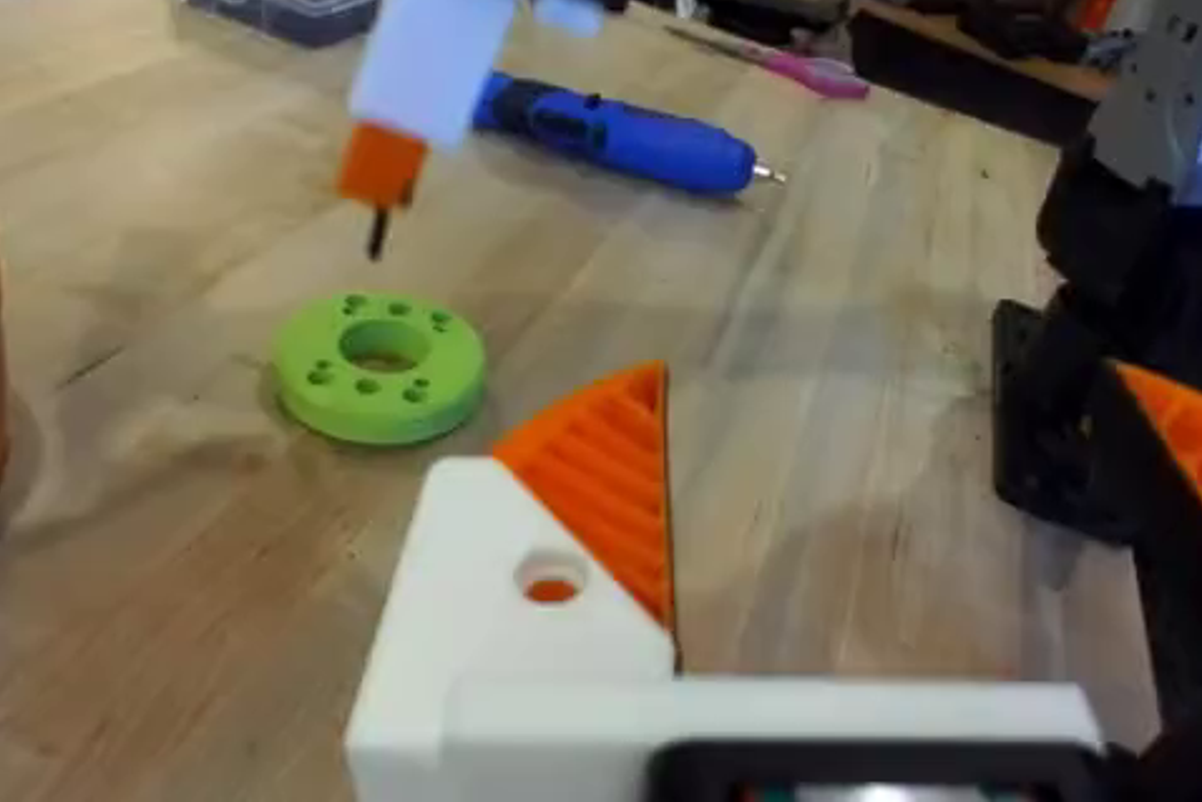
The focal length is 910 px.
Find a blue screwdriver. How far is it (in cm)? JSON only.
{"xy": [642, 144], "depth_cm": 60.8}
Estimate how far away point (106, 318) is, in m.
0.397
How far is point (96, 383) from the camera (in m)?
0.366
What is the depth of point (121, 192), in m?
0.473
